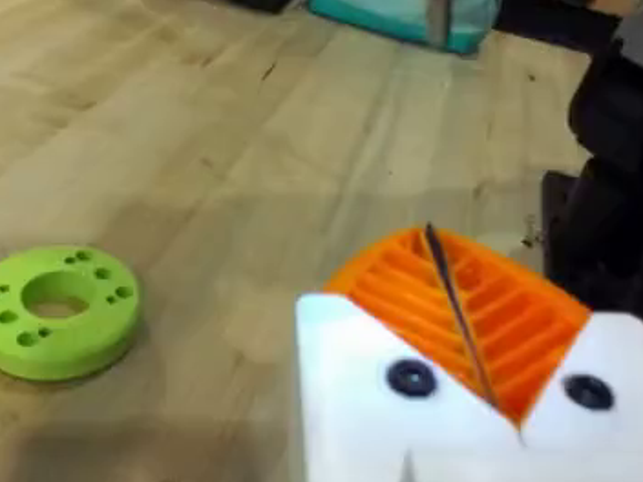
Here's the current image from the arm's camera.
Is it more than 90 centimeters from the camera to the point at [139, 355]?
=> no
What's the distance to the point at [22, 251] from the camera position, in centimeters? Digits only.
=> 39.5
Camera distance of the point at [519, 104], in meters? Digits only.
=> 0.740
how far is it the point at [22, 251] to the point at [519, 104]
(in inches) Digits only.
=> 21.6
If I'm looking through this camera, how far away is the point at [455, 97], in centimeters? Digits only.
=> 71.9
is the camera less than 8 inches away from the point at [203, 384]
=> no
